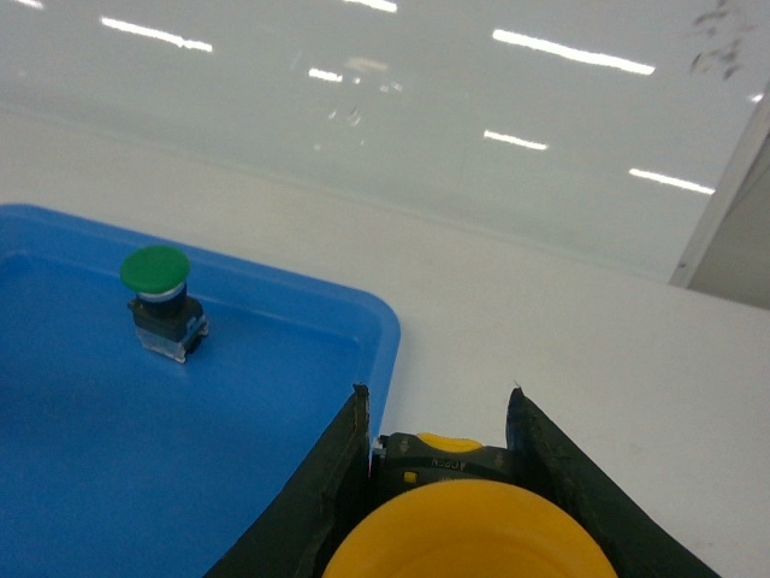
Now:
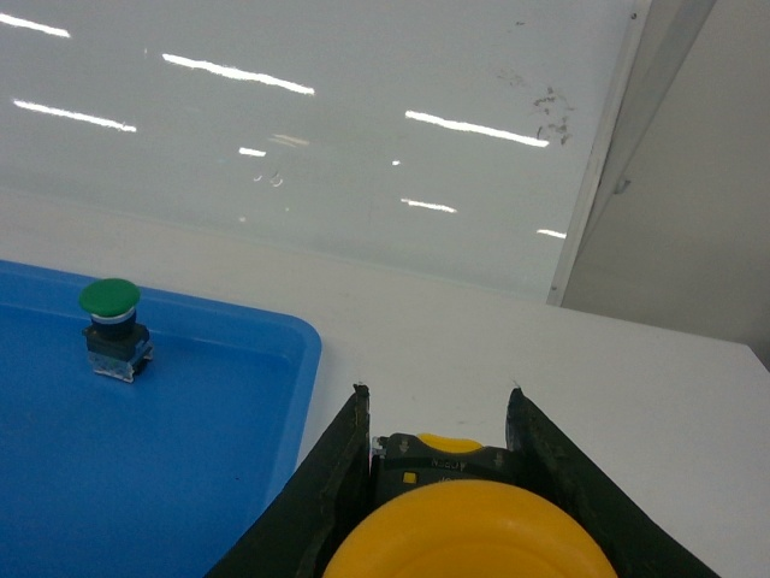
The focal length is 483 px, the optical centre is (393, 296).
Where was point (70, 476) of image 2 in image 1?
[113, 474]
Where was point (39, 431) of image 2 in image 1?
[83, 416]
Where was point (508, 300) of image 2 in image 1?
[623, 276]
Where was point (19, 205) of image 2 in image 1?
[79, 140]
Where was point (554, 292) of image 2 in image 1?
[681, 269]
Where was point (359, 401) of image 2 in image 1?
on the gripper
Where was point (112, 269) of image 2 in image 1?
[170, 219]
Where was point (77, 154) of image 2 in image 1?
[136, 82]
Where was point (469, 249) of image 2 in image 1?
[581, 211]
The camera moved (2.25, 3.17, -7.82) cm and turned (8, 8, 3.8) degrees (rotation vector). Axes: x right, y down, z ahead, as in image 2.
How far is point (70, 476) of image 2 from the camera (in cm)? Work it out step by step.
In image 1: (113, 474)
Lens distortion: small
Corrected for the turn = (113, 474) rotated by (-8, -8, -3.8) degrees = (6, 603)
Shift in y = 603 - 476 = 127 px
Pixels from centre = 603 - 296 = 307 px
Depth = (focal length * move down - pixels from centre * move ahead) / shift = (483 * 3.17 - 307 * (-7.82)) / 127 = (1531.11 - (-2400.74)) / 127 = 3931.85 / 127 = 31.0 cm
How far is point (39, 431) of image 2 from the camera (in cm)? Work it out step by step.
In image 1: (83, 416)
Lens distortion: small
Corrected for the turn = (83, 416) rotated by (-8, -8, -3.8) degrees = (-30, 536)
Shift in y = 536 - 431 = 105 px
Pixels from centre = 536 - 296 = 240 px
Depth = (focal length * move down - pixels from centre * move ahead) / shift = (483 * 3.17 - 240 * (-7.82)) / 105 = (1531.11 - (-1876.8)) / 105 = 3407.91 / 105 = 32.5 cm
